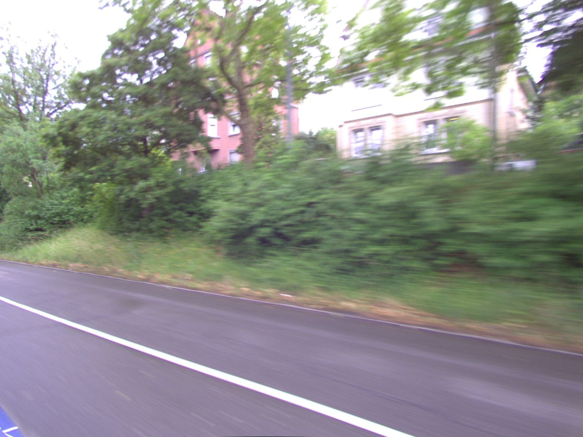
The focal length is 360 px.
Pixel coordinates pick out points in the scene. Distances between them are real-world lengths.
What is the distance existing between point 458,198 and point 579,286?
272 cm

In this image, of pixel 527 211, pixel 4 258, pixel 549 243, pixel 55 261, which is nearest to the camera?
pixel 549 243

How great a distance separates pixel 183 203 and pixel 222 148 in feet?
64.3

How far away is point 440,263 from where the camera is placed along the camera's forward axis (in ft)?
21.2

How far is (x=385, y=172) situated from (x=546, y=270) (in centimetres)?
365

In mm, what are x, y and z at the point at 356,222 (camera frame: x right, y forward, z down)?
(1297, 7344, 72)

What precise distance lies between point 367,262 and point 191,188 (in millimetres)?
7065

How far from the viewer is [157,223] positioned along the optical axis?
12379 millimetres

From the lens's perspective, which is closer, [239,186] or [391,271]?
[391,271]

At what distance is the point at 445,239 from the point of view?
7392mm

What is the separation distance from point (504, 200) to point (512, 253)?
1133 millimetres

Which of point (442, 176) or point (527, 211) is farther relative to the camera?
point (442, 176)

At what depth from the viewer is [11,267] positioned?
15122 mm

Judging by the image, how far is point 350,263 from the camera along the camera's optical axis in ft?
23.7

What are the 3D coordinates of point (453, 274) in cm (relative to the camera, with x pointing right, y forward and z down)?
(285, 662, 97)

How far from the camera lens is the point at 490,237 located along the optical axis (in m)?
7.13

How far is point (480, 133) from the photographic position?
17.6m

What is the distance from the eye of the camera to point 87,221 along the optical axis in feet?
57.9

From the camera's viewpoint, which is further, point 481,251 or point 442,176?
point 442,176

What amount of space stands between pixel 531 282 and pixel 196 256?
8064mm

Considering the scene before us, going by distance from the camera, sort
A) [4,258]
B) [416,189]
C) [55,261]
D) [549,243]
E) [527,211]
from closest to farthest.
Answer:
[549,243]
[527,211]
[416,189]
[55,261]
[4,258]

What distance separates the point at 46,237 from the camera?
1809 centimetres

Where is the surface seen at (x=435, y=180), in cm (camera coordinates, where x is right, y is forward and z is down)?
(303, 787, -79)
